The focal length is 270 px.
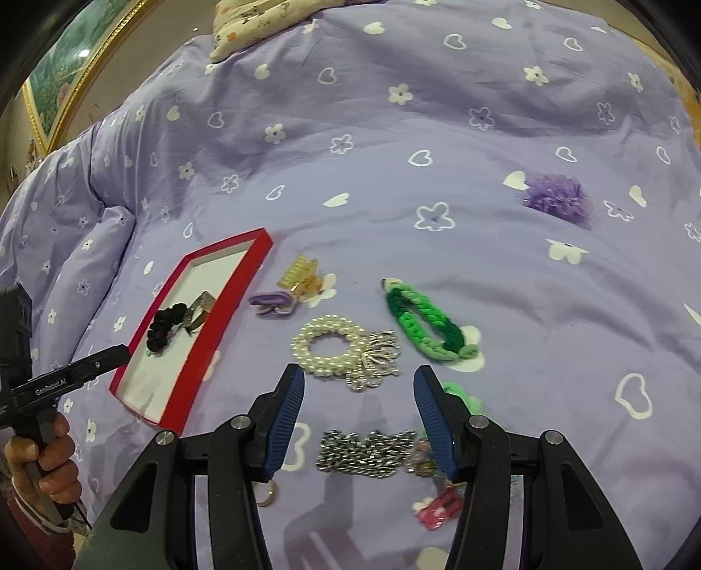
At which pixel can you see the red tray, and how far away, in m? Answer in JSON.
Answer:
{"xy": [200, 351], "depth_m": 0.239}

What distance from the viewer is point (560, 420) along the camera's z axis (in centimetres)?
11.6

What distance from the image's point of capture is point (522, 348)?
6.31 inches

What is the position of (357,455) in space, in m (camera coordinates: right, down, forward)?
(0.001, 0.098, 0.152)

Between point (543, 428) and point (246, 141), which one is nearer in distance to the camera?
point (543, 428)

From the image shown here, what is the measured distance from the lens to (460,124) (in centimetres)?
34.5

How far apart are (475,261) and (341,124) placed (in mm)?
364

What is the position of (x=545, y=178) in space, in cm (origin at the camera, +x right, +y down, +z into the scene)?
(21.4, -13.8, 22.6)

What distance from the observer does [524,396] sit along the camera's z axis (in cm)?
13.9

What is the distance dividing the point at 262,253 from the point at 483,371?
29.8cm

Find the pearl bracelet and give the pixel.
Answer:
(331,347)

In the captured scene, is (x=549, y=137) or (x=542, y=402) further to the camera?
(x=549, y=137)

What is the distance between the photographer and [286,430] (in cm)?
8.6

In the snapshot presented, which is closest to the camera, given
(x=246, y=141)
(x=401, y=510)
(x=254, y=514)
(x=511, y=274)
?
(x=254, y=514)

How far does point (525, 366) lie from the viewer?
0.152 metres

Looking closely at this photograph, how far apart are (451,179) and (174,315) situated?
0.415 m

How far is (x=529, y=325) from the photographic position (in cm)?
16.7

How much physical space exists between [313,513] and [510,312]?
0.195 meters

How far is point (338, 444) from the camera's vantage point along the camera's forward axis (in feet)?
0.527
